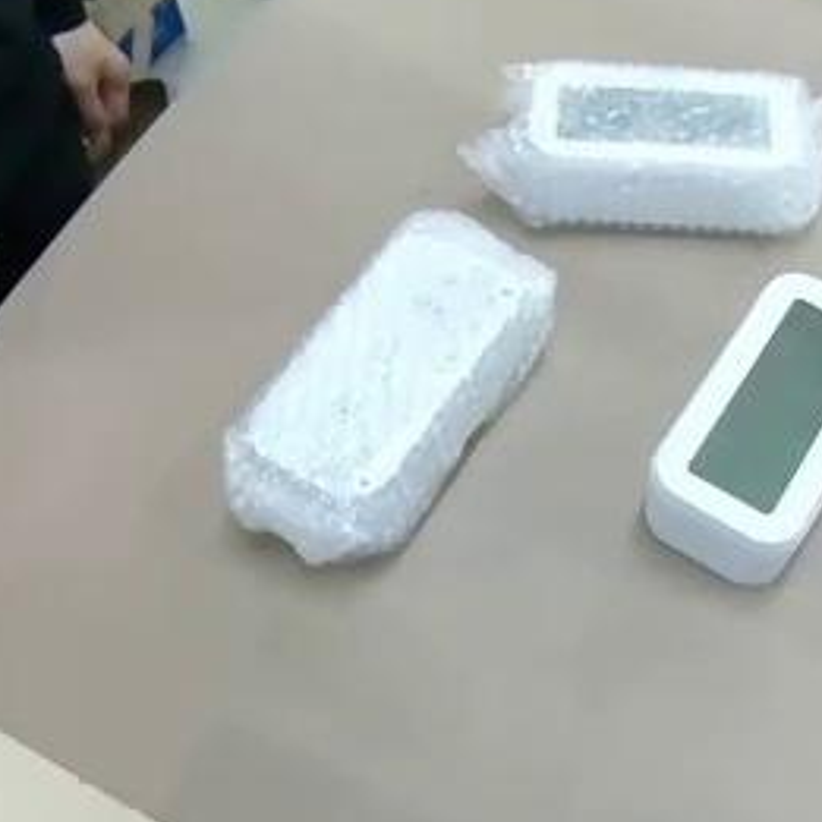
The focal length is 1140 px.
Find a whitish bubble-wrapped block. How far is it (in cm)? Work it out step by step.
Position in the image: (338, 461)
Edge pixels: (309, 332), (464, 445)
Size in pixels = sqrt((464 - 309)^2 + (445 - 332)^2) = 192 px
Real size ≈ 8.5 cm
Distance from the camera = focal length * real size / size in pixels = 1140 * 8.5 / 192 = 50.5 cm
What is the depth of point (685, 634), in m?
0.485
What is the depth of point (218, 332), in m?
0.560
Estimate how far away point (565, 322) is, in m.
0.552
